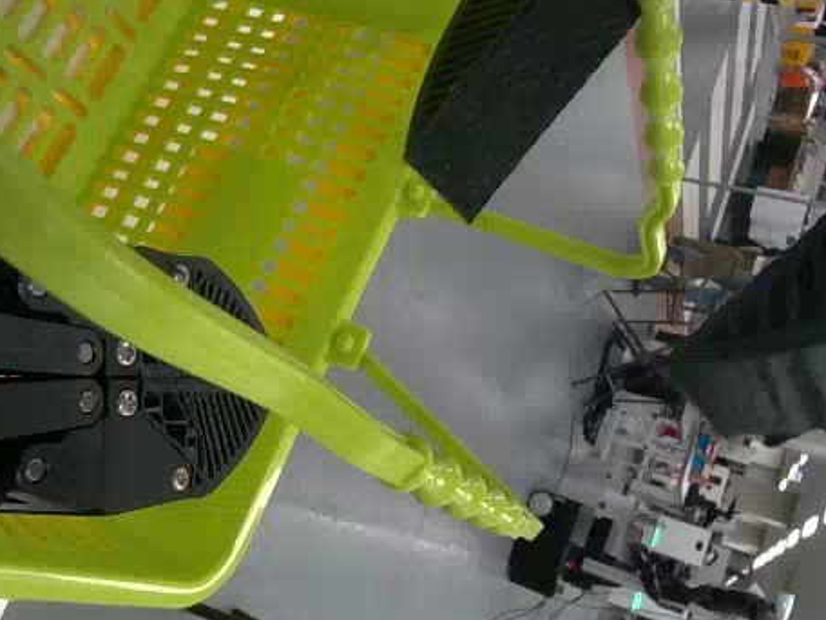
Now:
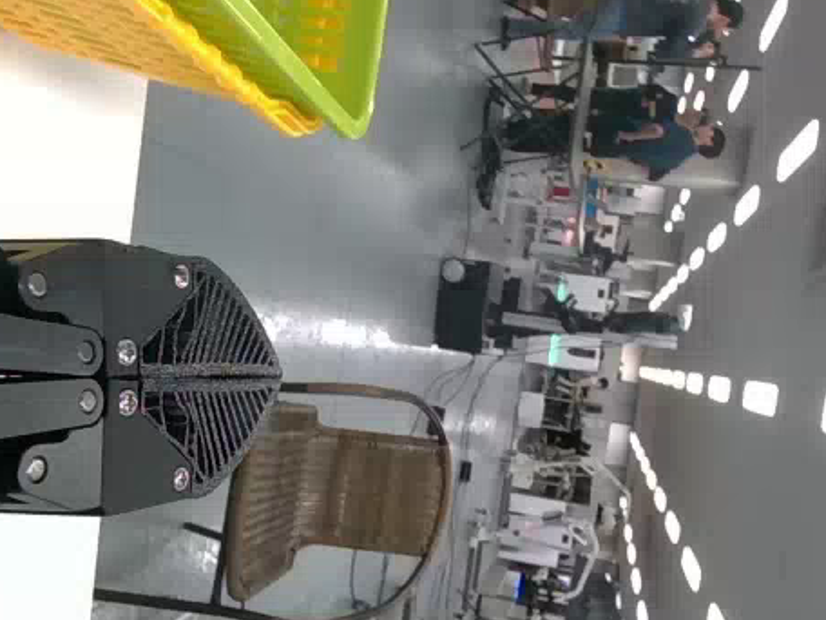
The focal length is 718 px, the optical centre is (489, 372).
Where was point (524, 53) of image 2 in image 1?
[653, 304]
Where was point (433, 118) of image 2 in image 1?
[549, 353]
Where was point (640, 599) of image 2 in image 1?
out of view
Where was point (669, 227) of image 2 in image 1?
[783, 486]
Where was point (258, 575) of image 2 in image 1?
out of view
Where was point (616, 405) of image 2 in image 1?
out of view
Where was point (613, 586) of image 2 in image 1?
out of view
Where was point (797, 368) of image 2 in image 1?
out of view
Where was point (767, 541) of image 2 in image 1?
out of view
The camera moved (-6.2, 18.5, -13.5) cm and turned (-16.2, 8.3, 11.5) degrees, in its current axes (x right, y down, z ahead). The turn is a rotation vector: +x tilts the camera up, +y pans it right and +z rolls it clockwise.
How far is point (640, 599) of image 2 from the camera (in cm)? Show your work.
Match in image 1: out of view, so can't triangulate
Estimated depth ≈ 913.2 cm
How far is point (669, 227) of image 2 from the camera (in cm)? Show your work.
Match in image 1: (783, 486)
Lens distortion: small
With the camera's turn undone = (783, 486) rotated by (16.2, -8.3, -11.5) degrees = (665, 234)
Shift in y = 234 - 227 = 7 px, too small to triangulate
Estimated depth ≈ 905.3 cm
